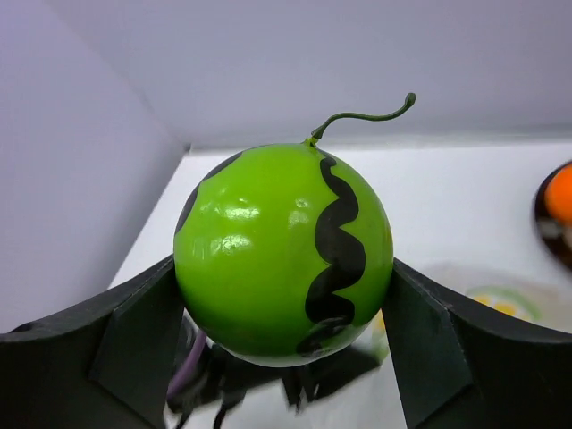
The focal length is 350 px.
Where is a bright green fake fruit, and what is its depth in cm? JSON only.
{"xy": [281, 259], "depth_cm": 10.0}
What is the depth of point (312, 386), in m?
0.332
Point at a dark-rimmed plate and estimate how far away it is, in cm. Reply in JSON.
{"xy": [542, 214], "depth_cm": 47.1}
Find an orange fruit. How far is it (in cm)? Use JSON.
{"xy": [559, 201], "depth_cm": 42.2}
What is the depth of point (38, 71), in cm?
69.3
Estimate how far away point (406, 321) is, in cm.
11.2
